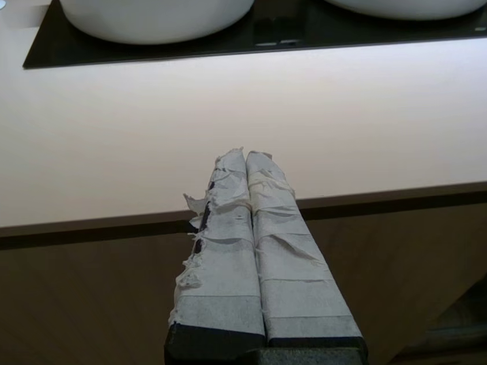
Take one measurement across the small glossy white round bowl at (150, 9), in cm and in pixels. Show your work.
Actual size ~ 28.1 cm
Edges: (63, 9), (249, 9)
Size in pixels = 249 - 63 = 186 px
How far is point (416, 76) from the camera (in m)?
0.492
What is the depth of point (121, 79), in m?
0.502
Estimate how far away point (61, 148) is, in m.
0.417
